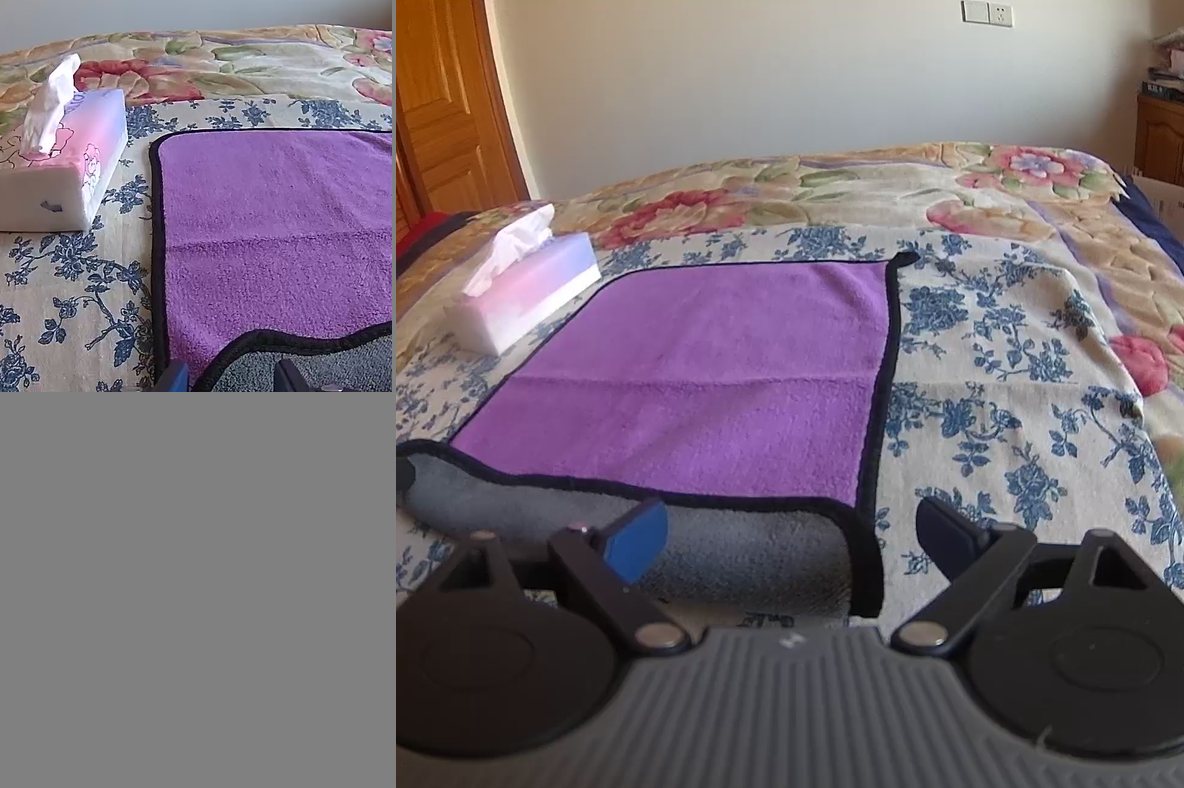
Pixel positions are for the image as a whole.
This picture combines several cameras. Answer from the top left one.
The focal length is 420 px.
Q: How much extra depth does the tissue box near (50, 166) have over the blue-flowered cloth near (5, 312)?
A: Around 39 mm
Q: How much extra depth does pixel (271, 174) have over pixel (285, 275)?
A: Around 102 mm
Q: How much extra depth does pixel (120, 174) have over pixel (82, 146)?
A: Around 74 mm
